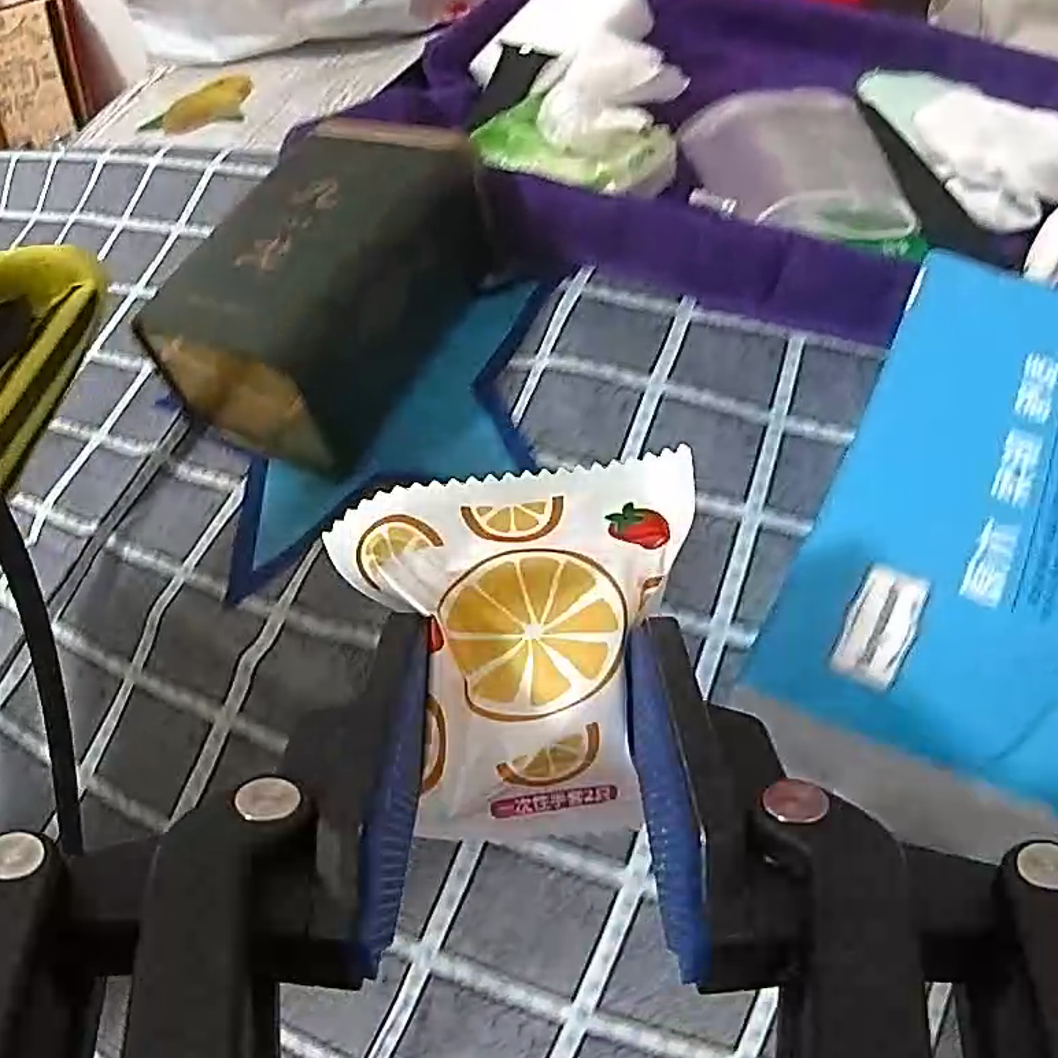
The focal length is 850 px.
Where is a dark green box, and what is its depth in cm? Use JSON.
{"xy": [310, 291], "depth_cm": 25.6}
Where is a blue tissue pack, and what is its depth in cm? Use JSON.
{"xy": [981, 551], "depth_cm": 17.0}
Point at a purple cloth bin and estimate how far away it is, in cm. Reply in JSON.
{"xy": [790, 30], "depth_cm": 40.6}
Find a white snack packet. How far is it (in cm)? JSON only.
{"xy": [529, 633], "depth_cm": 12.6}
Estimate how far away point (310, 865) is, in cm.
7.3
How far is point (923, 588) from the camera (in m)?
0.169
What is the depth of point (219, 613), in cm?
25.6
